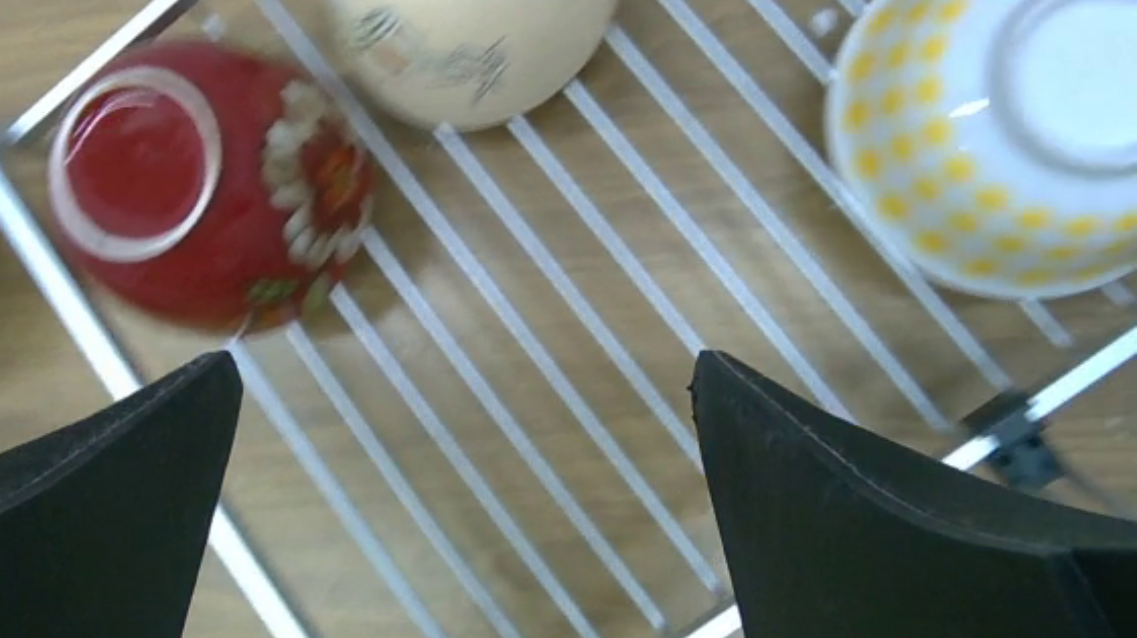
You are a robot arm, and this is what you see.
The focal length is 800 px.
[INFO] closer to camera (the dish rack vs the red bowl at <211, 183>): The red bowl
